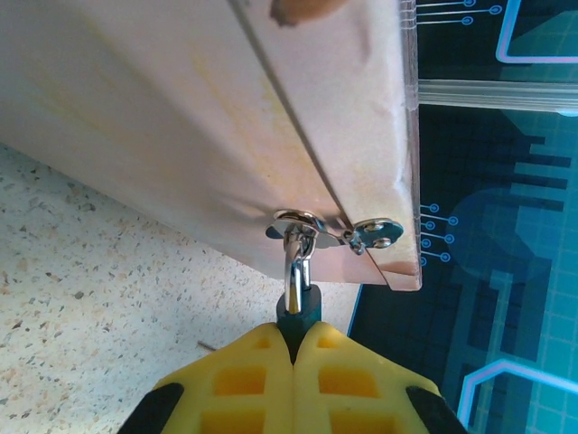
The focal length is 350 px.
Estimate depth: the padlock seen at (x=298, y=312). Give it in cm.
8.9 cm
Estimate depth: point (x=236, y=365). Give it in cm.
7.0 cm
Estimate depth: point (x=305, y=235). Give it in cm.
9.4 cm
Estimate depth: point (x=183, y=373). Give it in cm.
6.6 cm
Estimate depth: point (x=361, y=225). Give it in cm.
8.7 cm
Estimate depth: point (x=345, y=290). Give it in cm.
54.9 cm
